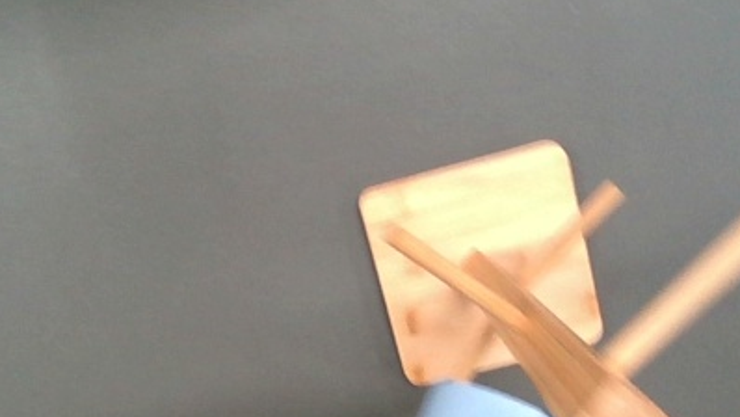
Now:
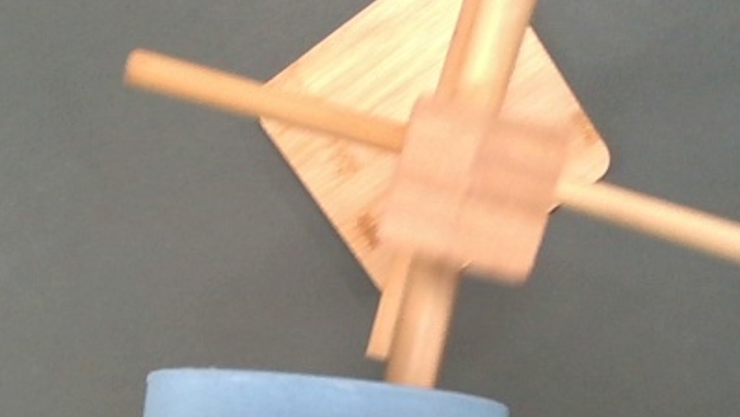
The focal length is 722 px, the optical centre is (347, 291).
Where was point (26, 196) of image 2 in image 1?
[154, 198]
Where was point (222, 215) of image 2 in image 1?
[303, 268]
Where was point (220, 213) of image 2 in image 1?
[302, 266]
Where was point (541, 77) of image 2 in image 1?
[575, 257]
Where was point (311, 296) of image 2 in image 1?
[347, 352]
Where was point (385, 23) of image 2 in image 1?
[480, 178]
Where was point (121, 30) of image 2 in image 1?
[281, 105]
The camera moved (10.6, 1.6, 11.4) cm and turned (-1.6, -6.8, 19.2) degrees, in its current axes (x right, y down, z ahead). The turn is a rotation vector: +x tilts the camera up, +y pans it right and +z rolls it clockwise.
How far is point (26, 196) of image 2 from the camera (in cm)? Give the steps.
In image 1: (154, 198)
Lens distortion: small
With the camera's turn undone = (154, 198) rotated by (1.6, 6.8, -19.2) degrees = (219, 234)
Disparity in x = 219 - 26 = 193 px
Pixels from centre = 219 - 347 = -128 px
Depth = (focal length × move right - pixels from centre × move ahead) / disparity = (722 × 10.6 - (-128) × 11.4) / 193 = (7653.2 - (-1459.2)) / 193 = 9112.4 / 193 = 47.2 cm
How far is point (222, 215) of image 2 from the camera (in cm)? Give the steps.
In image 1: (303, 268)
Lens distortion: small
With the camera's turn undone = (303, 268) rotated by (1.6, 6.8, -19.2) degrees = (379, 250)
Disparity in x = 379 - 222 = 157 px
Pixels from centre = 379 - 347 = 32 px
Depth = (focal length × move right - pixels from centre × move ahead) / disparity = (722 × 10.6 - 32 × 11.4) / 157 = (7653.2 - 364.8) / 157 = 7288.4 / 157 = 46.4 cm
